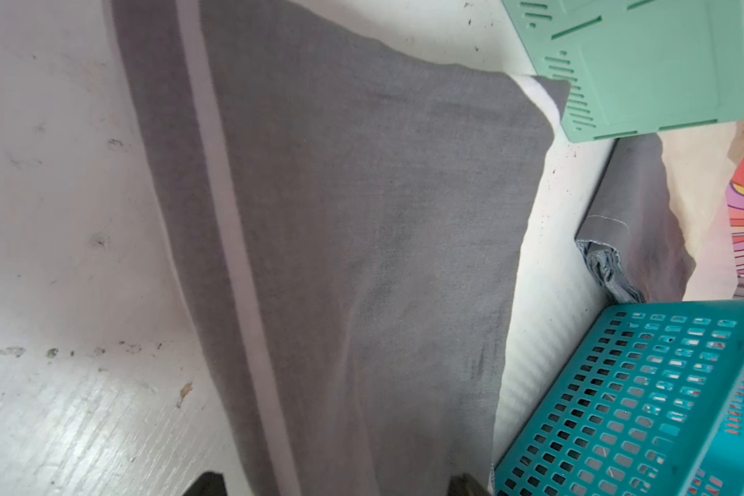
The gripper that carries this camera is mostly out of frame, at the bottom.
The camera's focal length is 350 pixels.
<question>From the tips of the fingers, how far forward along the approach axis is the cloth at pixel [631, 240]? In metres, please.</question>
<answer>0.205 m</answer>
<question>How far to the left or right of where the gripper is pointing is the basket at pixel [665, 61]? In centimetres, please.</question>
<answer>17.1 cm right</answer>
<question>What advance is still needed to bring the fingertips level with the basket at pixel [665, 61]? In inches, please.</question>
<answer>5.8 in</answer>
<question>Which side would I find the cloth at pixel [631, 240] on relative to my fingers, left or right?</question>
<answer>right</answer>
